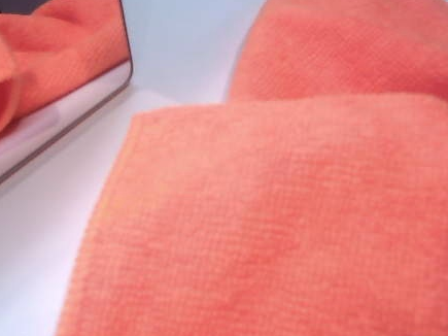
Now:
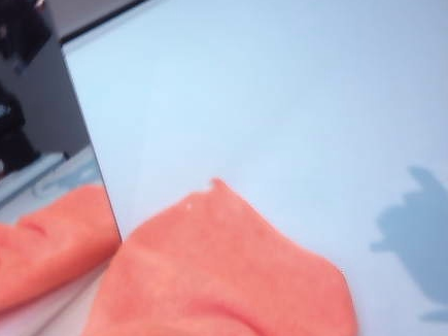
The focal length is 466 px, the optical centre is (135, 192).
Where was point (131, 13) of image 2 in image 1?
out of view
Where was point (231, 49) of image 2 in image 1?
out of view
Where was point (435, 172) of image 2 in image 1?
out of view
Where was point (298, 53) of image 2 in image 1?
out of view
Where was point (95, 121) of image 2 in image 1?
out of view
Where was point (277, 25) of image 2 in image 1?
out of view
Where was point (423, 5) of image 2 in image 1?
out of view
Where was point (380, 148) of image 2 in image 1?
out of view
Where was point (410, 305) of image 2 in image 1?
out of view
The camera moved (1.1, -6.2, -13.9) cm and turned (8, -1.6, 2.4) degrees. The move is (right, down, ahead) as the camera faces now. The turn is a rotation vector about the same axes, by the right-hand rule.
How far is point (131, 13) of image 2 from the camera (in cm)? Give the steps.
Match in image 1: out of view, so can't triangulate
Depth: about 57.3 cm
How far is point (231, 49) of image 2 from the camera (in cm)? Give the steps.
Match in image 1: out of view, so can't triangulate
Depth: about 52.8 cm
